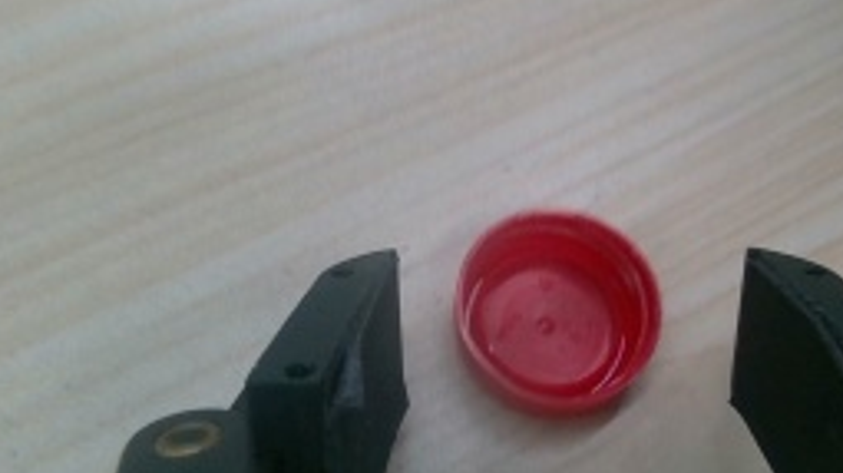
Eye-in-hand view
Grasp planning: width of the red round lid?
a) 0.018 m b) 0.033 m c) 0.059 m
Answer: b
